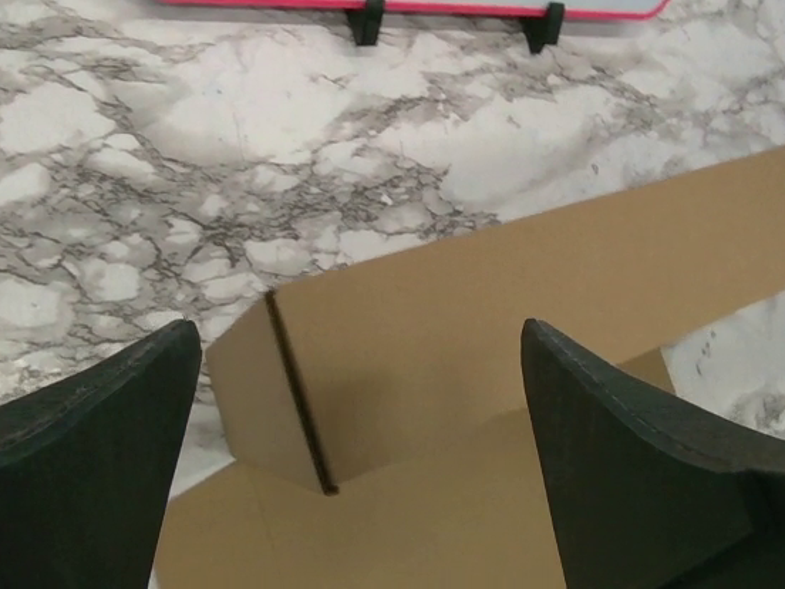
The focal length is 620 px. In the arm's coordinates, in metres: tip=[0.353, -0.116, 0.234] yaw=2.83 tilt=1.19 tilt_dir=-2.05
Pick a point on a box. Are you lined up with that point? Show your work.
Box: at (363, 367)
Where the gripper would land if it went straight down: (318, 350)
Gap right in the image: about 0.013 m
Gap up in the image: about -0.004 m
Image right, in the arm's axes = (cos(yaw), sin(yaw)) = (cos(2.83), sin(2.83)) = (-0.952, 0.307)
Image up, in the arm's axes = (-sin(yaw), cos(yaw)) = (-0.307, -0.952)
Move = gap right * image right + gap up * image up = 0.013 * (-0.952, 0.307) + (-0.004) * (-0.307, -0.952) = (-0.011, 0.008) m
New position = tip + move = (0.353, -0.116) + (-0.011, 0.008) = (0.342, -0.108) m
Length of the move = sqrt((-0.011)^2 + 0.008^2) = 0.014 m
Lined up (within 0.02 m)? 0.014 < 0.02, so yes
